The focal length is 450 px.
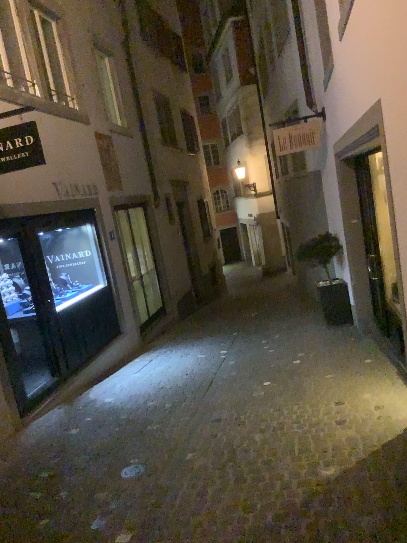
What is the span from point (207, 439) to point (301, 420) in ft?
2.57

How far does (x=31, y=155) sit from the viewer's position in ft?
13.5

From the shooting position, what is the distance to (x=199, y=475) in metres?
3.11

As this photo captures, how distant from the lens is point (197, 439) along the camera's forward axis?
12.2ft

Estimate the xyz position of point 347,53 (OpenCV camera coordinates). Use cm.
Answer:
(113, -166, 352)

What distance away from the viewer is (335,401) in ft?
13.0

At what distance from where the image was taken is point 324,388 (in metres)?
4.30

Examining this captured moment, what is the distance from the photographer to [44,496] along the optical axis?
3.09 metres

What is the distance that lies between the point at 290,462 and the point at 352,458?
0.40 meters

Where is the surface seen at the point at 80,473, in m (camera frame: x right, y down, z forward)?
(-0.91, 1.55, 3.38)

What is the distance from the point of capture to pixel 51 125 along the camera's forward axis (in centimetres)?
437

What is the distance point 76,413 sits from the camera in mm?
4688

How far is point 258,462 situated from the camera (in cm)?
313

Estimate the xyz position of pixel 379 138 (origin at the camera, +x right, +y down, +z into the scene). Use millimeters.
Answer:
(1174, -847, 2996)

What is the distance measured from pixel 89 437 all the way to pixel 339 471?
224 cm
